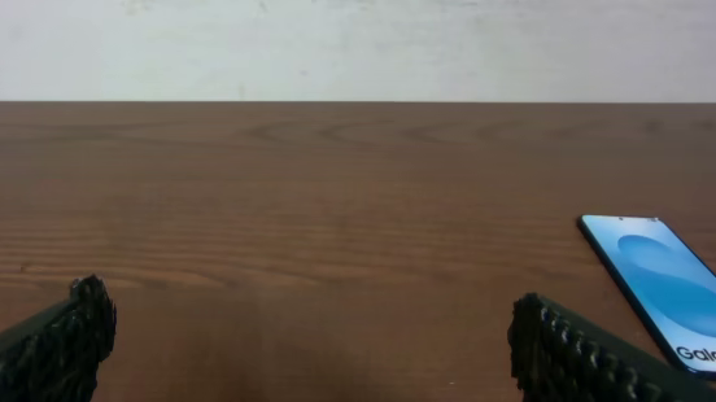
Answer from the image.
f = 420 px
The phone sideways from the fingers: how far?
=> 26.5 centimeters to the right
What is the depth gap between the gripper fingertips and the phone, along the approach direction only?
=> 16.7 centimeters
